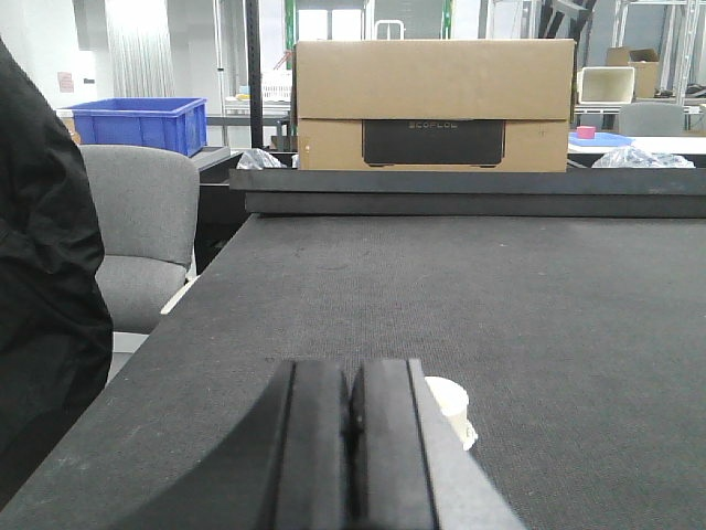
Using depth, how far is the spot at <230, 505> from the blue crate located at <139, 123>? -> About 61 in.
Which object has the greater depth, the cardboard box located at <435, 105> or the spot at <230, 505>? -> The cardboard box located at <435, 105>.
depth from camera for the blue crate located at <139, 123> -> About 58 in.
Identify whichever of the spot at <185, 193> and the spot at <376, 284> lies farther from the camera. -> The spot at <185, 193>.
